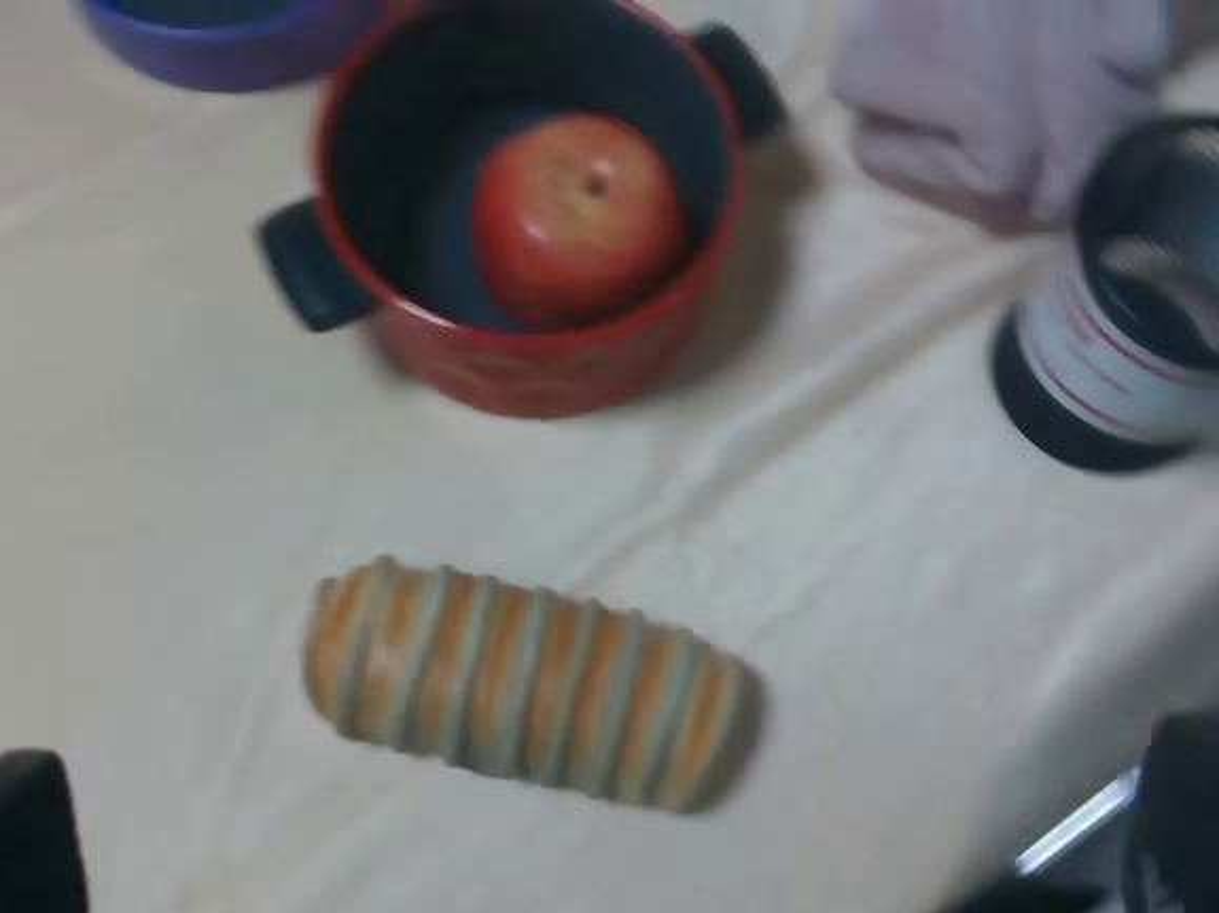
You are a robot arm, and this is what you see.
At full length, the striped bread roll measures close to 0.137 meters.
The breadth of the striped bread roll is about 0.062 meters.
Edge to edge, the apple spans 0.071 meters.
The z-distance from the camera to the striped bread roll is 0.409 meters.
